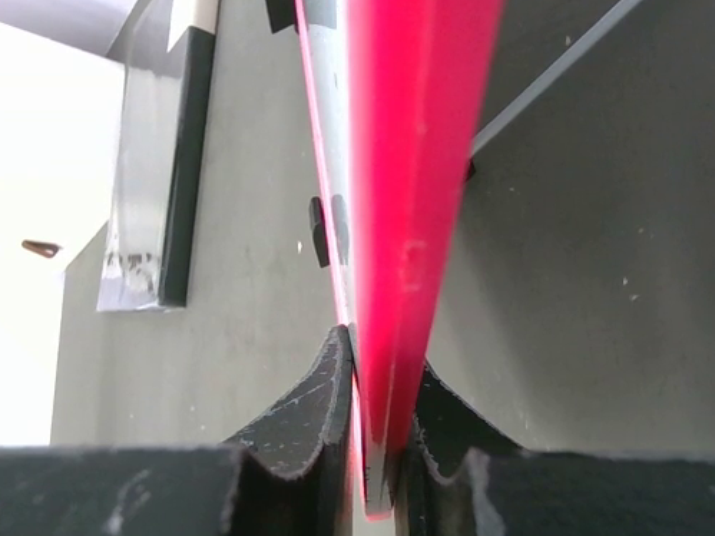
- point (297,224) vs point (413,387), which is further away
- Point (297,224)
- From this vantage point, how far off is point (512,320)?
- 184 millimeters
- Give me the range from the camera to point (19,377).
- 790 millimeters
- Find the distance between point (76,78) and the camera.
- 634 millimeters
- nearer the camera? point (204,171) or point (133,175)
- Point (204,171)
